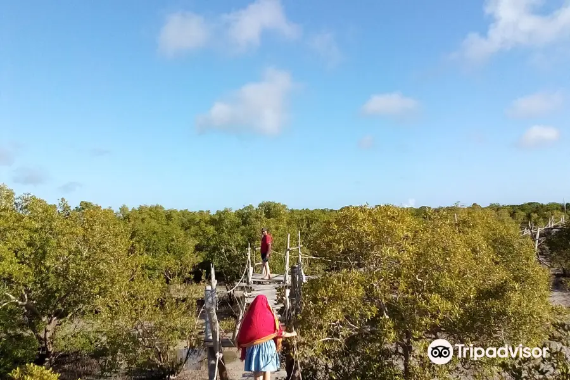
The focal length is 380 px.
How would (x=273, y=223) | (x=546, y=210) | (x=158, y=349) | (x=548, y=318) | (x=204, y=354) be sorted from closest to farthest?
(x=548, y=318), (x=158, y=349), (x=204, y=354), (x=273, y=223), (x=546, y=210)

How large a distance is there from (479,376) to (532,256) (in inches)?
380

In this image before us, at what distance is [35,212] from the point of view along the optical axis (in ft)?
46.6

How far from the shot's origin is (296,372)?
8.81 m

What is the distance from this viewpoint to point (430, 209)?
12344 mm

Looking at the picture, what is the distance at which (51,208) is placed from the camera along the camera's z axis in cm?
1416

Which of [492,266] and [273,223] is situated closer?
[492,266]

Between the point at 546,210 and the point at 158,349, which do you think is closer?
the point at 158,349

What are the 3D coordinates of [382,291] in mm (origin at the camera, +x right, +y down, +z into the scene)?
(2086, 2167, 8195)

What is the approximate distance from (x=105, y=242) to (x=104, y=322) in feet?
8.72

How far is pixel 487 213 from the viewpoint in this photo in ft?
60.8

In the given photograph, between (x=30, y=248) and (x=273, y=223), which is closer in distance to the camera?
(x=30, y=248)

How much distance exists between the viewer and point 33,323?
13602 mm

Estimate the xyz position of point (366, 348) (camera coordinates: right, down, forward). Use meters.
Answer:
(1.71, 3.31, 8.05)

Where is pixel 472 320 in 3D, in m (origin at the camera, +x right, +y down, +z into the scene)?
(3.68, 2.57, 7.55)

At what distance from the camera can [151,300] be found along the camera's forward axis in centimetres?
1298

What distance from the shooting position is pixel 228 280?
2622cm

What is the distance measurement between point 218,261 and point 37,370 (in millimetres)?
19779

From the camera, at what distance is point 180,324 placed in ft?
42.7

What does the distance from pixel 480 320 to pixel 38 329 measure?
1409 cm

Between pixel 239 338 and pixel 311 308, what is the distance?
216cm

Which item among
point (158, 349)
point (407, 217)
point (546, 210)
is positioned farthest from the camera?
point (546, 210)

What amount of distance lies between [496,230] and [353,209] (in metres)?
9.64
